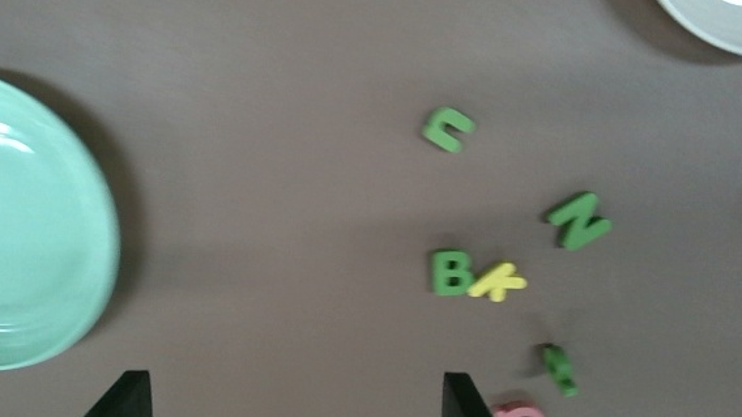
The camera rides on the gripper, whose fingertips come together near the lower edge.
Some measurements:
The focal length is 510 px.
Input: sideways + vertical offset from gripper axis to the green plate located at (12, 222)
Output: To center the green plate located at (12, 222) on the tool axis, the gripper moves 0.201 meters left and 0.038 meters up.
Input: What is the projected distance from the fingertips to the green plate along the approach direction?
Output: The along-axis distance from the fingertips to the green plate works out to 0.176 meters.
